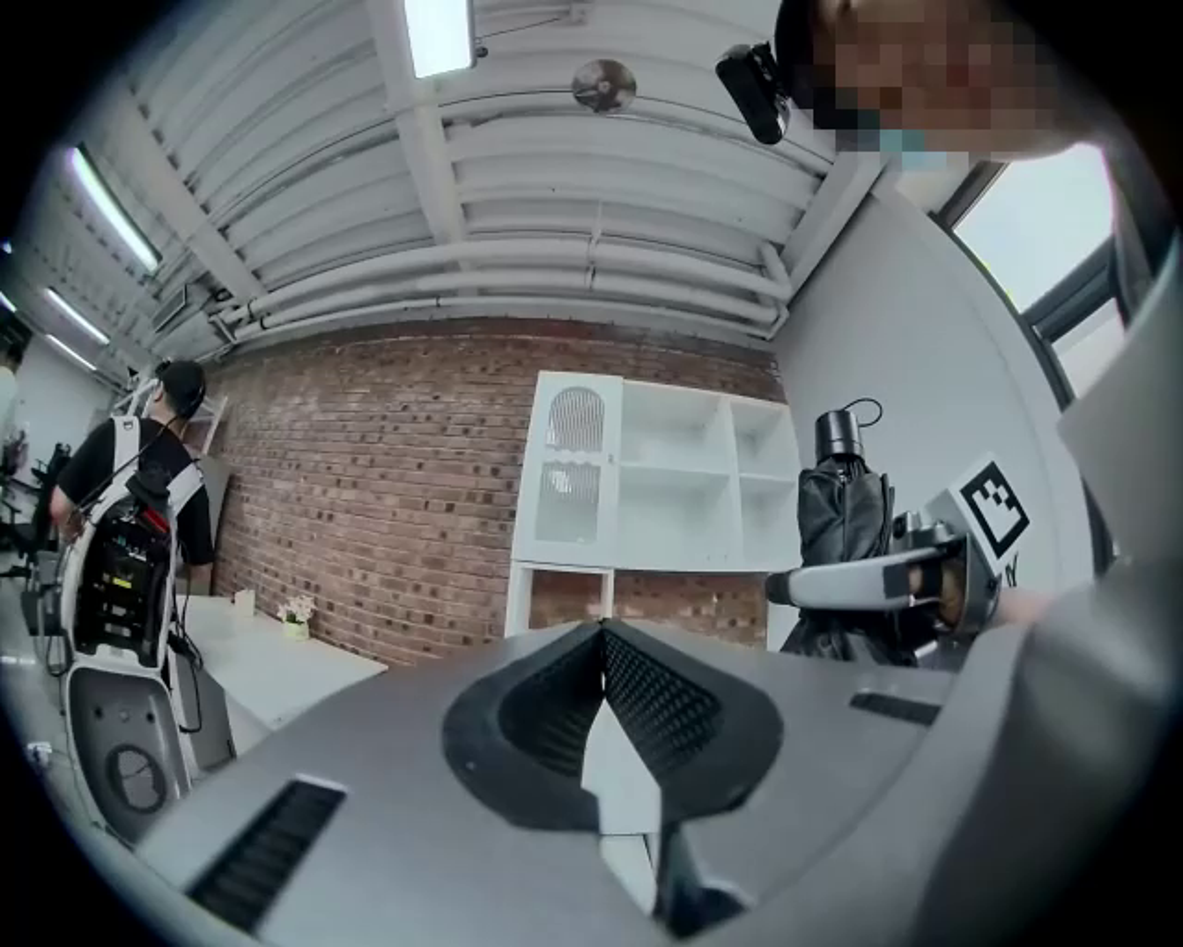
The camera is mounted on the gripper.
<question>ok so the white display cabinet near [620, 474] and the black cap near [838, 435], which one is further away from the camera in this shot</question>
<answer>white display cabinet</answer>
